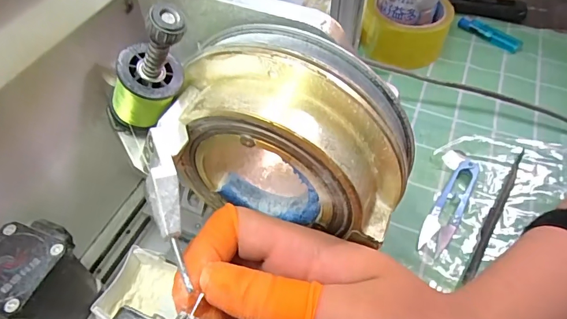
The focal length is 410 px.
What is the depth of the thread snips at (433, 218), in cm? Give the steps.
Edge pixels: (474, 162), (422, 253)
Real span across the view ≈ 9.1 cm
Apparent span = √((474 − 422)² + (253 − 162)²) = 105 px
Depth = focal length × real span / apparent span = 410 × 9.1 / 105 = 35.5 cm
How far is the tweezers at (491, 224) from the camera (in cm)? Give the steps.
Edge pixels: (521, 150), (463, 284)
Real span across the view ≈ 12.5 cm
Apparent span = √((521 − 463)² + (284 − 150)²) = 146 px
Depth = focal length × real span / apparent span = 410 × 12.5 / 146 = 35.1 cm
